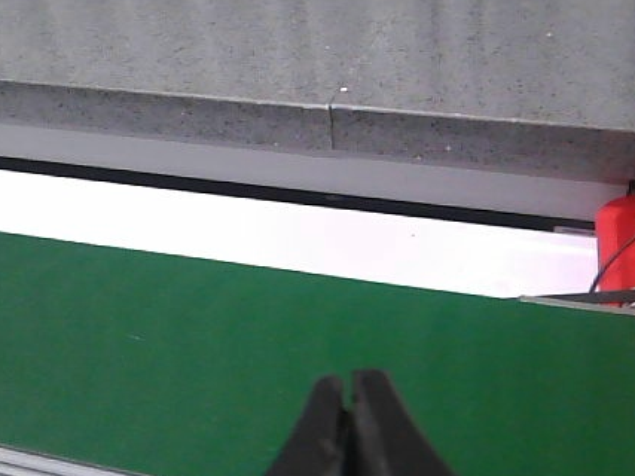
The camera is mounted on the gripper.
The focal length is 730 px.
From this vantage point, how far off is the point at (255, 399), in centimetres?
It's about 35.4cm away.
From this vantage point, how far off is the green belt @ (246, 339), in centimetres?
It's about 38.8cm away.
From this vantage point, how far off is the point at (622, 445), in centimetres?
It's about 31.5cm away.
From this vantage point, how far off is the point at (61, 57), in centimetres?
It's about 65.2cm away.
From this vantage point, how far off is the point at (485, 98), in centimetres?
It's about 53.3cm away.
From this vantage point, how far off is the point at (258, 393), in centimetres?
It's about 35.7cm away.
